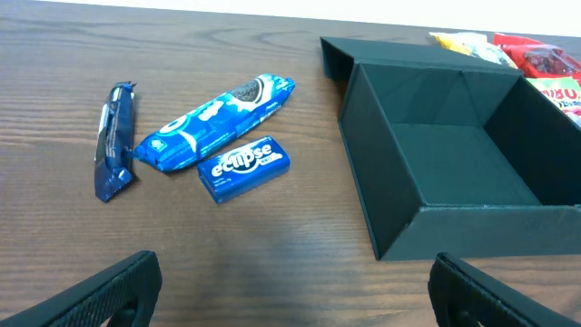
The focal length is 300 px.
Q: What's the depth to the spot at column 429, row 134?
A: roughly 14.2 inches
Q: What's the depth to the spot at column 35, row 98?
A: roughly 12.7 inches
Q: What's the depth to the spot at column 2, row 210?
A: roughly 9.1 inches
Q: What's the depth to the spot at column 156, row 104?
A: roughly 13.4 inches
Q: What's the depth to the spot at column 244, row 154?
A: roughly 10.7 inches
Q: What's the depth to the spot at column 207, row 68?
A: roughly 16.0 inches
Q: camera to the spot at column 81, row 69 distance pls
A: roughly 14.6 inches
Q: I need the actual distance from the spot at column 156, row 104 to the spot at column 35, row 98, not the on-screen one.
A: roughly 5.1 inches
